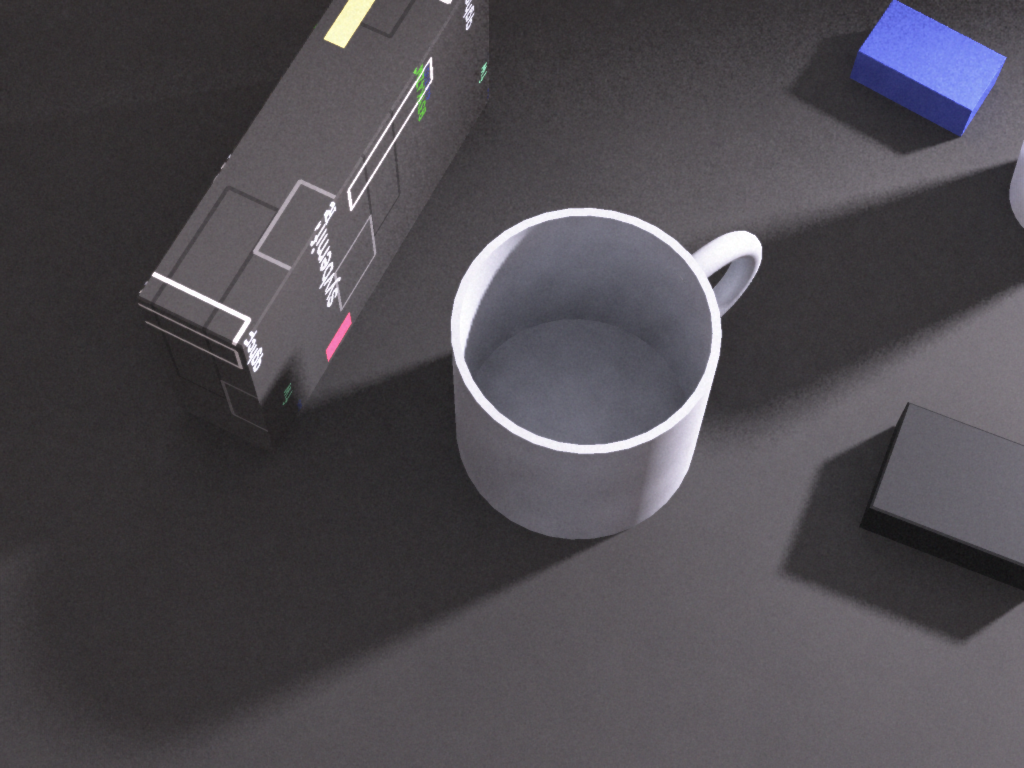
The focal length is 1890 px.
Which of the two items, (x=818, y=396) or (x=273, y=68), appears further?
(x=273, y=68)

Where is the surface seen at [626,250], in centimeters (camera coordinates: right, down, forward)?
(4.1, -4.8, 67.7)

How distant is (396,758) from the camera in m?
0.673

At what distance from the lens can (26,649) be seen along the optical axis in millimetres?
687

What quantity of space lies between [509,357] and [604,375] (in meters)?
0.037

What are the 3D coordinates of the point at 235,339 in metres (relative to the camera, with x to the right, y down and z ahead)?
(-0.092, -0.015, 0.629)

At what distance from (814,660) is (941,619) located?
0.165 feet

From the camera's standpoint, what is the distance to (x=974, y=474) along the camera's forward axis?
692mm

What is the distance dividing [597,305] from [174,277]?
170 millimetres

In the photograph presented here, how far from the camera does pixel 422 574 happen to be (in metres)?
0.700

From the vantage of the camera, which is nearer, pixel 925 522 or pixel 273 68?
pixel 925 522

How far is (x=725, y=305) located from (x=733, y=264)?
0.019m

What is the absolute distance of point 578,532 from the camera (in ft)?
2.291

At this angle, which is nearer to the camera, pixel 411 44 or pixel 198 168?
pixel 411 44

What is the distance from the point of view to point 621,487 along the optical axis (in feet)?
2.163

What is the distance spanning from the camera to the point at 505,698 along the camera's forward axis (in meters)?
0.682

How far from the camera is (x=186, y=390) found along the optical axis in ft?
2.298
